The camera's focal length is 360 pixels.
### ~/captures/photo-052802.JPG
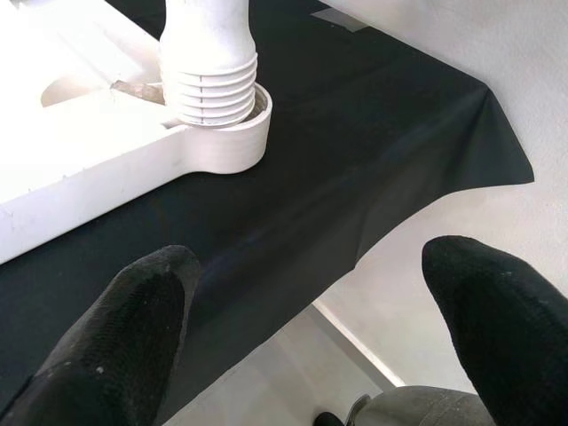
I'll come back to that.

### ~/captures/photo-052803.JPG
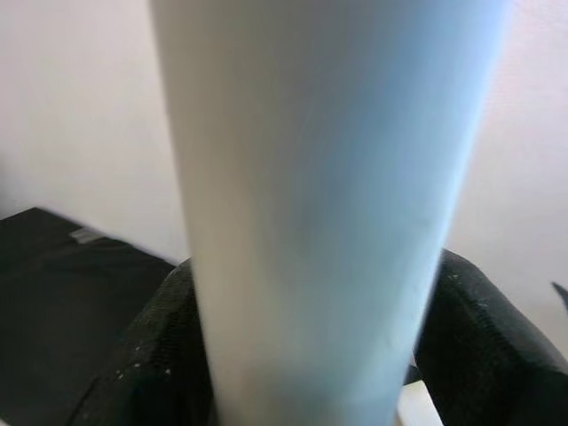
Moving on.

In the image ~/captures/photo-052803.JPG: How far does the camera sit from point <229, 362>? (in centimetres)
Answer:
6 cm
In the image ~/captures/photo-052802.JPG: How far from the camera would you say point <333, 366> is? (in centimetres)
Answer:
86 cm
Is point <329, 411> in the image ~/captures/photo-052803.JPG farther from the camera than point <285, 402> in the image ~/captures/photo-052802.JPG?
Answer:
nope
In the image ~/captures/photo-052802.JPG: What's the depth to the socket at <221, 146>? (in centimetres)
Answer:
22 cm
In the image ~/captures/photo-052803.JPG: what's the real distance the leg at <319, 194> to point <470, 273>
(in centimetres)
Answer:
4 cm
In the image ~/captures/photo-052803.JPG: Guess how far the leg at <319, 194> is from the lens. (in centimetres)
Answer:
6 cm
